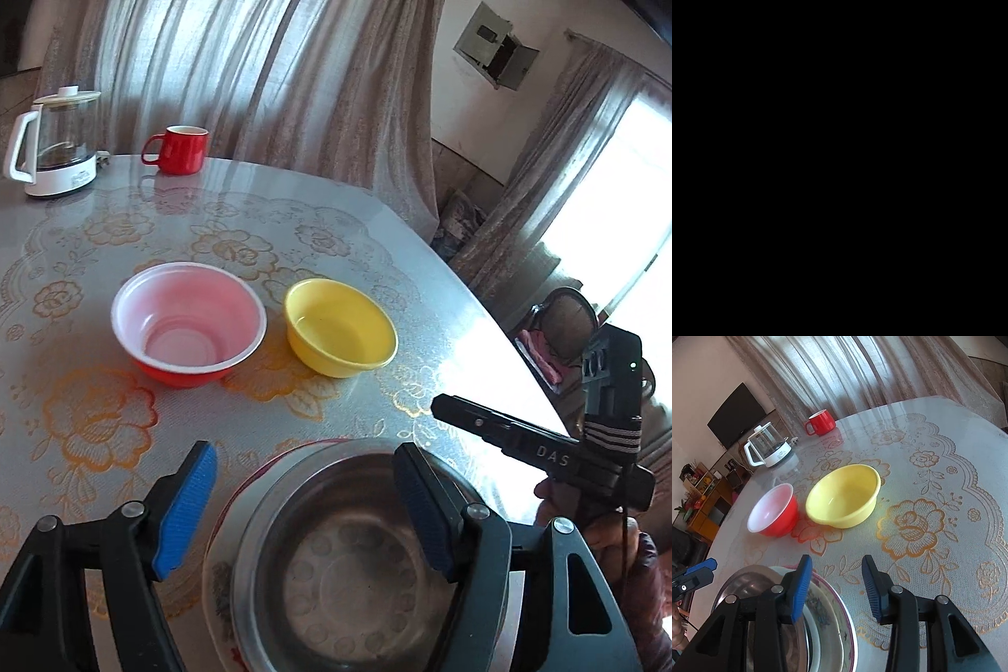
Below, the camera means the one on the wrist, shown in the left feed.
Check whether the red mug at (177, 151) lies at a greater depth than the spot at (52, 481). (yes/no)
Answer:
Yes
Camera distance of the yellow bowl at (339, 324)?
Answer:
Around 33.9 centimeters.
Report the depth value at the spot at (105, 154).
Answer:
40.2 centimeters.
Measure the steel bowl at (348, 568) to the yellow bowl at (339, 324), straight line.
Answer:
Straight line: 23.7 centimeters.
Depth check: which is nearer the camera, the steel bowl at (348, 568) or the red bowl at (187, 331)?
Answer:
The steel bowl sits closer.
